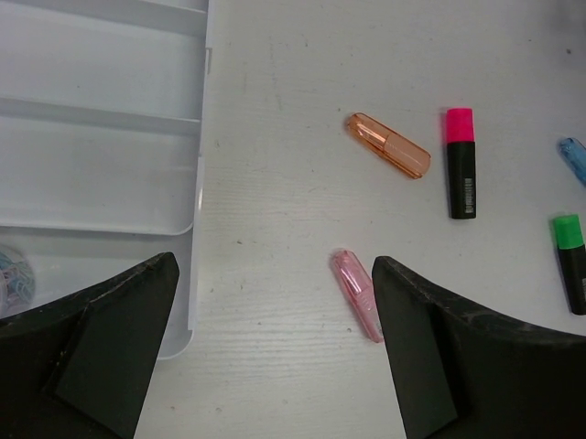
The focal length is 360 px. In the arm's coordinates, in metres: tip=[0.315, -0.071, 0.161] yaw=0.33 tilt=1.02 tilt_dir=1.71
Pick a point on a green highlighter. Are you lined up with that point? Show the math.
Green highlighter: at (566, 226)
Going straight down, the gripper lands at: (226, 262)
Gap right in the picture ~ 0.343 m
Gap up in the picture ~ 0.038 m
Picture right, in the arm's axes = (cos(yaw), sin(yaw)) = (cos(0.33), sin(0.33)) = (0.946, 0.324)
Picture up, in the arm's axes = (-sin(yaw), cos(yaw)) = (-0.324, 0.946)
Move = gap right * picture right + gap up * picture up = 0.343 * (0.946, 0.324) + 0.038 * (-0.324, 0.946) = (0.312, 0.147) m
Goal = tip + move = (0.315, -0.071) + (0.312, 0.147) = (0.627, 0.076) m
Length of the move = sqrt(0.312**2 + 0.147**2) = 0.345 m
Lined up (within 0.02 m)? 0.345 >= 0.02, so no
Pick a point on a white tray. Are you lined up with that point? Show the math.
White tray: at (103, 77)
Going straight down, the gripper lands at: (226, 262)
Gap right in the picture ~ -0.096 m
Gap up in the picture ~ 0.136 m
Picture right, in the arm's axes = (cos(yaw), sin(yaw)) = (cos(0.33), sin(0.33)) = (0.946, 0.324)
Picture up, in the arm's axes = (-sin(yaw), cos(yaw)) = (-0.324, 0.946)
Move = gap right * picture right + gap up * picture up = -0.096 * (0.946, 0.324) + 0.136 * (-0.324, 0.946) = (-0.135, 0.098) m
Goal = tip + move = (0.315, -0.071) + (-0.135, 0.098) = (0.180, 0.027) m
Length of the move = sqrt((-0.135)**2 + 0.098**2) = 0.167 m
Lined up (within 0.02 m)? 0.167 >= 0.02, so no
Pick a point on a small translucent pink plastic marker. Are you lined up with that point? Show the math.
Small translucent pink plastic marker: at (354, 281)
Going straight down, the gripper lands at: (226, 262)
Gap right in the picture ~ 0.106 m
Gap up in the picture ~ -0.015 m
Picture right, in the arm's axes = (cos(yaw), sin(yaw)) = (cos(0.33), sin(0.33)) = (0.946, 0.324)
Picture up, in the arm's axes = (-sin(yaw), cos(yaw)) = (-0.324, 0.946)
Move = gap right * picture right + gap up * picture up = 0.106 * (0.946, 0.324) + (-0.015) * (-0.324, 0.946) = (0.105, 0.020) m
Goal = tip + move = (0.315, -0.071) + (0.105, 0.020) = (0.420, -0.051) m
Length of the move = sqrt(0.105**2 + 0.020**2) = 0.107 m
Lined up (within 0.02 m)? 0.107 >= 0.02, so no
